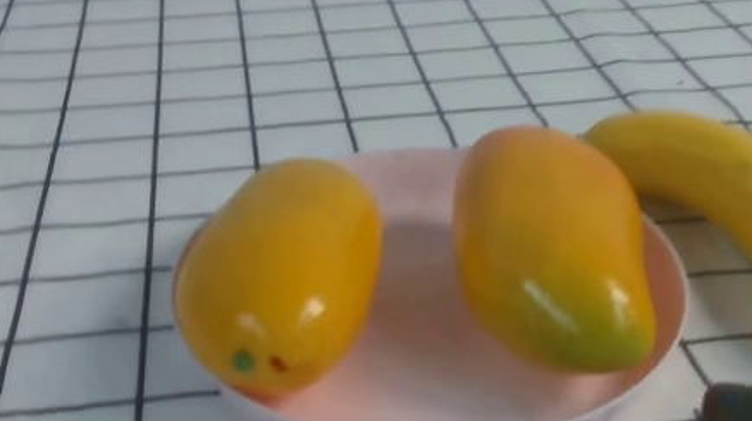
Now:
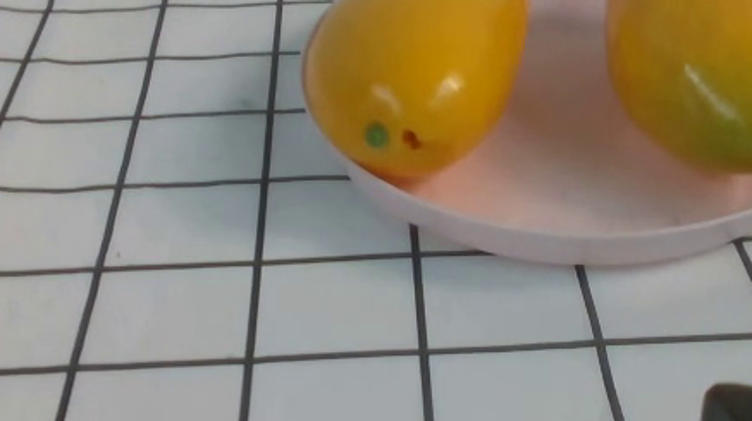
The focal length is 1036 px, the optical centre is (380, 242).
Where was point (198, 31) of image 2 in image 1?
[71, 251]
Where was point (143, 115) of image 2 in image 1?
[16, 340]
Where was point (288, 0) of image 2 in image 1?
[159, 217]
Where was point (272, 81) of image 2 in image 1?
[145, 299]
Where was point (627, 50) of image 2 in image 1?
[473, 264]
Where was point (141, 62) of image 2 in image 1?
[14, 286]
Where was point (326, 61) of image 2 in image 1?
[195, 288]
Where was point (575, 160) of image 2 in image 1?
[436, 364]
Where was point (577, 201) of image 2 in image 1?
[439, 405]
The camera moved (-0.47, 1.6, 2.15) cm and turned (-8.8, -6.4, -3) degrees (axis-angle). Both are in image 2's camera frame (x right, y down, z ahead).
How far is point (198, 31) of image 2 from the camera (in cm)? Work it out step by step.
Same point in image 1: (71, 251)
Lens distortion: small
Without the rotation = (71, 251) rotated by (8.8, 6.4, 3) degrees = (195, 80)
Shift in y = 80 - 31 = 49 px
Pixels from centre = 80 - 242 = -162 px
Depth = (focal length × move down - pixels from centre × move ahead) / shift = (1036 × 1.6 - (-162) × 2.15) / 49 = (1657.6 - (-348.3)) / 49 = 2005.9 / 49 = 40.9 cm
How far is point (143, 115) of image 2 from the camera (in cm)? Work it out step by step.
Same point in image 1: (16, 340)
Lens distortion: small
Without the rotation = (16, 340) rotated by (8.8, 6.4, 3) degrees = (142, 164)
Shift in y = 164 - 115 = 49 px
Pixels from centre = 164 - 242 = -78 px
Depth = (focal length × move down - pixels from centre × move ahead) / shift = (1036 × 1.6 - (-78) × 2.15) / 49 = (1657.6 - (-167.7)) / 49 = 1825.3 / 49 = 37.3 cm
